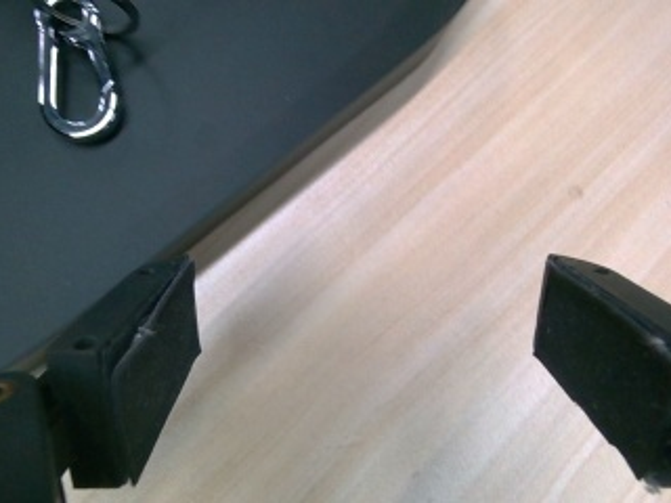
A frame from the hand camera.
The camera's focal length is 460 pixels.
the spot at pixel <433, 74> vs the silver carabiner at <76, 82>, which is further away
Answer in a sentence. That would be the spot at pixel <433, 74>.
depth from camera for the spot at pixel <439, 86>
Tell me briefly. About 6.9 inches.
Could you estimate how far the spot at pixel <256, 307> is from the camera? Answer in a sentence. That's 5.8 inches.
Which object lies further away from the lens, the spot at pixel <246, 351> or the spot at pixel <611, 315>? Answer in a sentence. The spot at pixel <246, 351> is further away.
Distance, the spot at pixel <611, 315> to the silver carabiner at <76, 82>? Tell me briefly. Estimated: 6.4 inches.
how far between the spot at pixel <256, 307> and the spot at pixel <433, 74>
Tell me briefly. Straight line: 4.4 inches.
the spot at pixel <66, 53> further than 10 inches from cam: no
